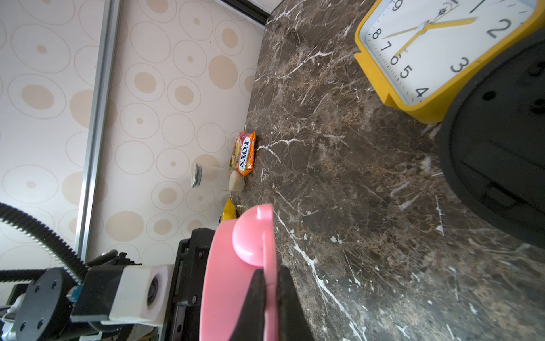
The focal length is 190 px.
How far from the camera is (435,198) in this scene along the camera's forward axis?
0.183m

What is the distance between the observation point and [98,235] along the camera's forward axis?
2.022 feet

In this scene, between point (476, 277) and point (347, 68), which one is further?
point (347, 68)

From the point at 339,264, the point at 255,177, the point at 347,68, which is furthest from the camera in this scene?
the point at 255,177

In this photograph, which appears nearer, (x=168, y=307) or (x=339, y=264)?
(x=168, y=307)

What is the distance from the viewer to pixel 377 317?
213mm

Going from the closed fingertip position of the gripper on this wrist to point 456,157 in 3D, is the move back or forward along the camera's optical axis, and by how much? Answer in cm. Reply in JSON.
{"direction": "forward", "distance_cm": 4.0}

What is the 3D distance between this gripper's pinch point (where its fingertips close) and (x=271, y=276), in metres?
0.011

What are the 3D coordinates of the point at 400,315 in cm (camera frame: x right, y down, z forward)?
(13.2, 13.9, 19.4)

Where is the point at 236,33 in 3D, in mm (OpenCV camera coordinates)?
(-125, -452, 680)

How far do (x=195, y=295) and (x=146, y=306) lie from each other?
0.069 metres

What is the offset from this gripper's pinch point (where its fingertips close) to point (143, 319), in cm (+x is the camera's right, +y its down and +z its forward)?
(-8.8, 4.5, 3.4)

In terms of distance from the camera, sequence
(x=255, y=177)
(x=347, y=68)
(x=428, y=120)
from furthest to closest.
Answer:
(x=255, y=177) > (x=347, y=68) > (x=428, y=120)

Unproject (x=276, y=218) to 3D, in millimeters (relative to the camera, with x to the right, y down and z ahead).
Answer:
(10, 102, 422)

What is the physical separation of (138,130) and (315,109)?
22.33 inches

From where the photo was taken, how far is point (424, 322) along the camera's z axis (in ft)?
0.579

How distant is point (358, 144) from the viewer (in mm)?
265

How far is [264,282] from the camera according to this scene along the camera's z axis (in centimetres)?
8.2

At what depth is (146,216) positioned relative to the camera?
2.192 ft

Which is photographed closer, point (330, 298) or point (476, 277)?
point (476, 277)

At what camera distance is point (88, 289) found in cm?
12.6

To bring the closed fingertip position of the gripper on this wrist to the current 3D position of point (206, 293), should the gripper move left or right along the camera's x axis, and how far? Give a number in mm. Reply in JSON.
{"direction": "left", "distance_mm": 34}

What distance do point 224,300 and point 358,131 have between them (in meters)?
0.251

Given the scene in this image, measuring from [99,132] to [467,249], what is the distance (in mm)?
779

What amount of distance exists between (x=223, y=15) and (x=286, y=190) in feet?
2.033

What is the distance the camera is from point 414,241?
192 mm

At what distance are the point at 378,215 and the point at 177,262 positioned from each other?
0.237 m
